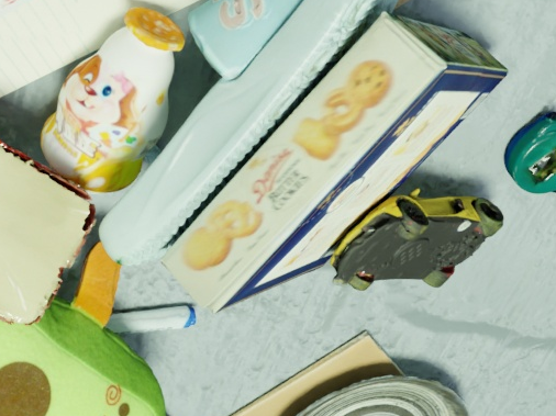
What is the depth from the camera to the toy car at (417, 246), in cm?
67.2
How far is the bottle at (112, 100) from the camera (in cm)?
57.4
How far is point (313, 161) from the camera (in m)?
0.559
